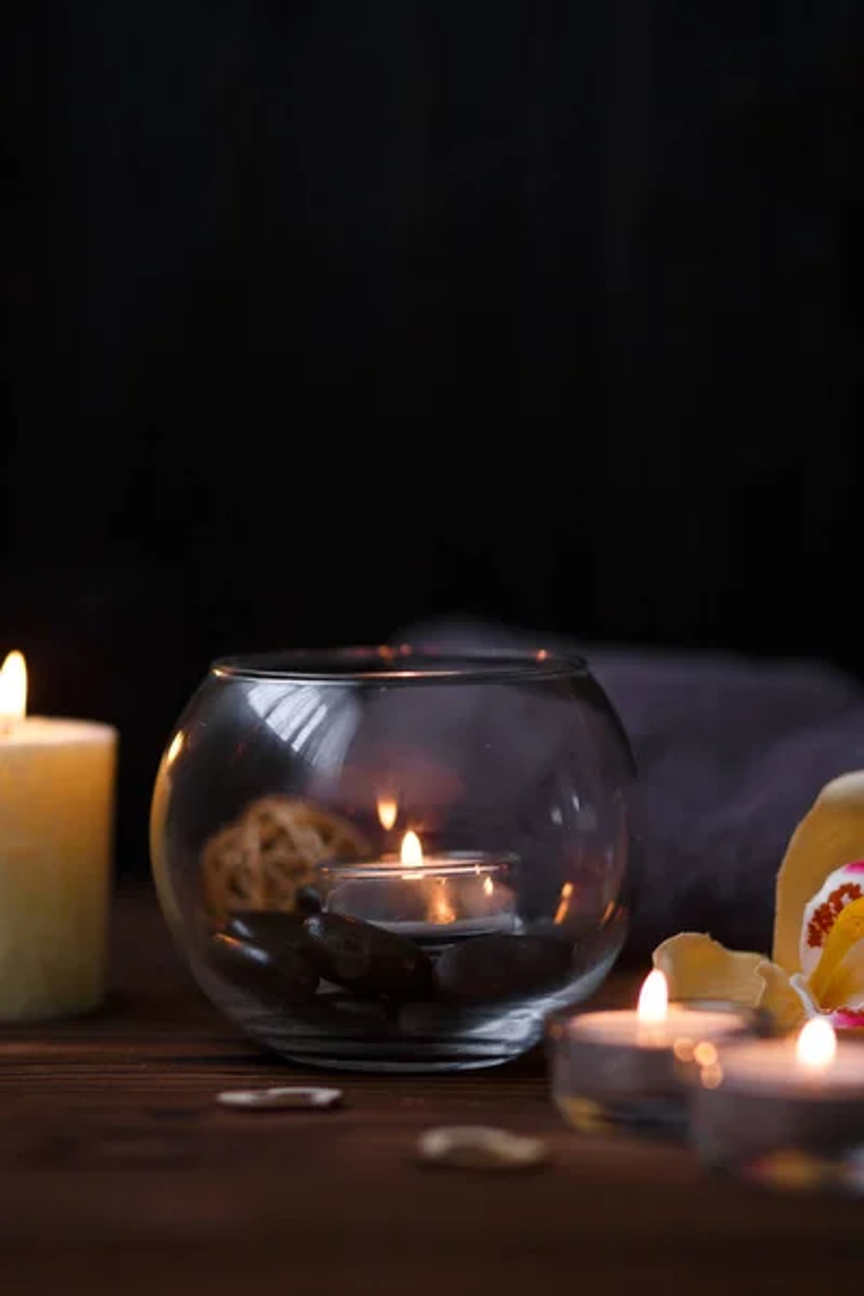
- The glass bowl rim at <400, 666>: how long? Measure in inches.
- It measures roughly 3.2 inches.
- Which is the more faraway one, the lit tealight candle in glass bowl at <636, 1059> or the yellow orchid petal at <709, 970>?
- That would be the yellow orchid petal.
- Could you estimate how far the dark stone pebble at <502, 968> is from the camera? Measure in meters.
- Looks like 0.604 meters.
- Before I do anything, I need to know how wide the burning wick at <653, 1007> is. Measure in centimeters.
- I'd put it at 0.6 centimeters.
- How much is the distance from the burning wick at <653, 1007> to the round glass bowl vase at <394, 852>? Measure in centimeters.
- It's about 7.6 centimeters.
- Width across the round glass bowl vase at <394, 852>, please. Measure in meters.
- The round glass bowl vase at <394, 852>: about 0.098 meters.
